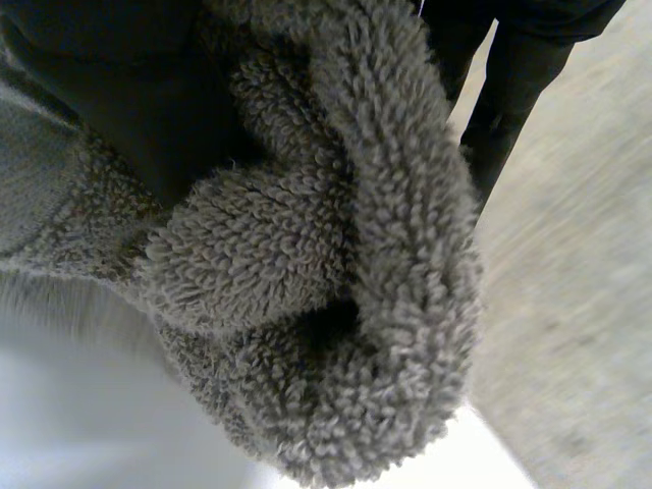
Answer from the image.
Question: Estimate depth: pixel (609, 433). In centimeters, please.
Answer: About 45.6 cm

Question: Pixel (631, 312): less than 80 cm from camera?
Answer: Yes

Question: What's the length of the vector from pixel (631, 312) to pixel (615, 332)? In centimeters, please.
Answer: About 2.9 cm

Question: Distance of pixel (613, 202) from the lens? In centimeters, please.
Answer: About 49.9 cm

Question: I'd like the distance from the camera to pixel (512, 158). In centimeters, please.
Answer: About 57.4 cm

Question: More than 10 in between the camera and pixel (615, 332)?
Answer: Yes

